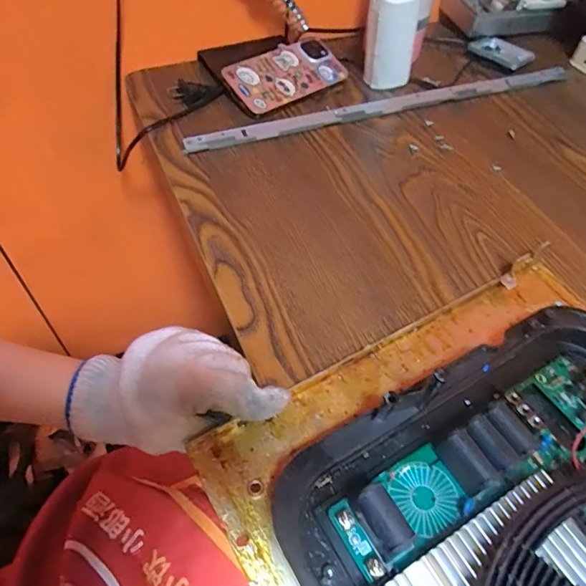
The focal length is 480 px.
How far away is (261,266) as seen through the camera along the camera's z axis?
40.2 centimetres

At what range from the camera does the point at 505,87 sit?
57.5cm

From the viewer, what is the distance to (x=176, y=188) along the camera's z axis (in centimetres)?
44.9

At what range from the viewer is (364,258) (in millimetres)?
415

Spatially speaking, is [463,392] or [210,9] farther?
[210,9]

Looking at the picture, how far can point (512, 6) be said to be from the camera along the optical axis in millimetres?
627

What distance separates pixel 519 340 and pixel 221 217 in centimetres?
26.9

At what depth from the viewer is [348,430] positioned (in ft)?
0.972

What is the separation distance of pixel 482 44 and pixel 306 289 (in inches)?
18.36

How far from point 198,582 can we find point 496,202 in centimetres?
42.0

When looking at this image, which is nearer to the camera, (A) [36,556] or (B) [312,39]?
(A) [36,556]

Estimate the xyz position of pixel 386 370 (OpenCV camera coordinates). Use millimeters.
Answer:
(69, 57, 348)

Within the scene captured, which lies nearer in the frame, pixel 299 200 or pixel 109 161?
pixel 299 200

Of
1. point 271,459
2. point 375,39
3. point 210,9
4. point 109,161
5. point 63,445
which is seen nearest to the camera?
point 271,459

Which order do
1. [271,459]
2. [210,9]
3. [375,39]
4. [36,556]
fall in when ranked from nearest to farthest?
[271,459]
[36,556]
[375,39]
[210,9]

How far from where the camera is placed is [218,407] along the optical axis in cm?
29.0

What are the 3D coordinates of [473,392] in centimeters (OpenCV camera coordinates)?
(12.7, 7.0, 33.4)

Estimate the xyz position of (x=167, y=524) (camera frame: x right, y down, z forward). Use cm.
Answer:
(-10.5, 19.4, 39.7)

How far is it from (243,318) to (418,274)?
155 mm

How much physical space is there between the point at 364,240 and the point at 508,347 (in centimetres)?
15.3

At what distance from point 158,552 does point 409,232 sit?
1.135ft

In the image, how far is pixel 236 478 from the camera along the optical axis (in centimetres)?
29.8

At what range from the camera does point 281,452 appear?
31.0cm
